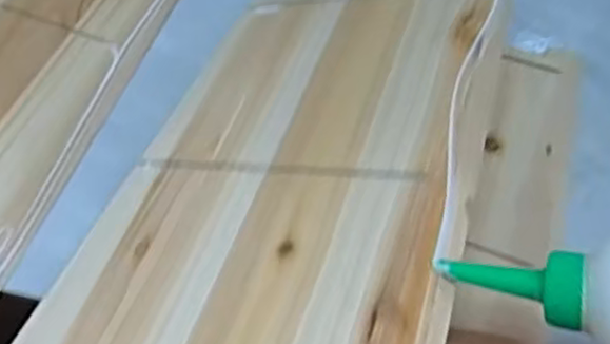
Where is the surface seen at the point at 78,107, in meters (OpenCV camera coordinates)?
(-0.155, -0.044, 0.481)

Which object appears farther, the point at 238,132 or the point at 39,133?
the point at 39,133

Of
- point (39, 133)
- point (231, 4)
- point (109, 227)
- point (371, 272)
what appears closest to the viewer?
point (371, 272)

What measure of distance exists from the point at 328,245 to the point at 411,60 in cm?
12.5

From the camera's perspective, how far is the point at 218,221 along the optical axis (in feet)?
1.240

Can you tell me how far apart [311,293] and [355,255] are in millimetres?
26

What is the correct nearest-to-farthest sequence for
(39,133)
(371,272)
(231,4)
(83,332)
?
(371,272)
(83,332)
(39,133)
(231,4)

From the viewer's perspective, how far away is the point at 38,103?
0.469m

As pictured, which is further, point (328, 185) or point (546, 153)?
point (546, 153)

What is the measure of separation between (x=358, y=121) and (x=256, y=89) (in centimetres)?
8.4

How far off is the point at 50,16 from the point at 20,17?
0.022 meters

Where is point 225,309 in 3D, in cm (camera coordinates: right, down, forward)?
(-3.7, 6.2, 33.7)

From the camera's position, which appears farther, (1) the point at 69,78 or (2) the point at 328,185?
(1) the point at 69,78

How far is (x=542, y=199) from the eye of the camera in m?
0.452

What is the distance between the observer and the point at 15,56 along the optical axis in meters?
0.496

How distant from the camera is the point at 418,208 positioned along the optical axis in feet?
1.106

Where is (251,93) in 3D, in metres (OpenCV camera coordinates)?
(-0.033, -0.048, 0.441)

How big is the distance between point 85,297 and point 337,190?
5.65 inches

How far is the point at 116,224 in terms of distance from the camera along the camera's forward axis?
0.406 m

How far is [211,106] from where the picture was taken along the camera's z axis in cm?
44.7

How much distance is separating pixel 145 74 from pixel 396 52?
194mm

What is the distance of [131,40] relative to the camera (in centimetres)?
51.2

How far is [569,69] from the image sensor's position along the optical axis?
50.6 cm
